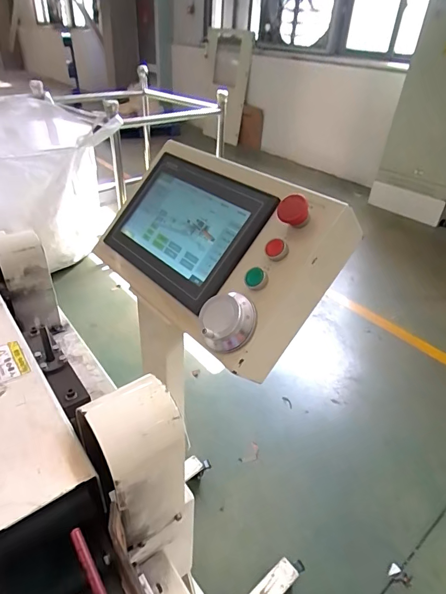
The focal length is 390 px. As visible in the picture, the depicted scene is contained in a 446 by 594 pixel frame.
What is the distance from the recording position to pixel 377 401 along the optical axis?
1511 mm

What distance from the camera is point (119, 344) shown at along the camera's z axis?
6.090 feet

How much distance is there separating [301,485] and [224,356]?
0.933m

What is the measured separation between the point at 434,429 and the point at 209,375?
2.818 feet

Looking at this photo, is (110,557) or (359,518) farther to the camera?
(359,518)

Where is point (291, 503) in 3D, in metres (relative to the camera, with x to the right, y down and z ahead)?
(0.202, 0.612, 1.145)

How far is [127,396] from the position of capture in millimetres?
449

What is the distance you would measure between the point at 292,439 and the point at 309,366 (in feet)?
1.522

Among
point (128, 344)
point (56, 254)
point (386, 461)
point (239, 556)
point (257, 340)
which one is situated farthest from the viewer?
point (56, 254)

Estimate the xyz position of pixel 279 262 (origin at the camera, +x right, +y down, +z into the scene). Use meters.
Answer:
(0.067, -0.041, 0.459)

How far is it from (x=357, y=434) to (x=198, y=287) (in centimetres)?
114.4

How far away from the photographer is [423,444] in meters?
1.352

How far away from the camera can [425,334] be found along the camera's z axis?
6.388ft

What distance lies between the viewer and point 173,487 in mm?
510

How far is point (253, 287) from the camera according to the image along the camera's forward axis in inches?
17.99

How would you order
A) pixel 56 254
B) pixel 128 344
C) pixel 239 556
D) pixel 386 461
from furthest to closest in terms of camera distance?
pixel 56 254
pixel 128 344
pixel 386 461
pixel 239 556

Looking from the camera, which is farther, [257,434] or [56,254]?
[56,254]

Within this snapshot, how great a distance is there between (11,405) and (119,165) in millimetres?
2264

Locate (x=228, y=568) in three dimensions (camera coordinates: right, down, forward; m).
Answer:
(0.015, 0.722, 1.029)

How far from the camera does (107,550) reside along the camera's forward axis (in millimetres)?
490

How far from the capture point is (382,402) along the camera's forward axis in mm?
1506

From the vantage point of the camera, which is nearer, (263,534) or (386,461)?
(263,534)

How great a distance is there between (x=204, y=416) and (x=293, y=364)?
546 mm
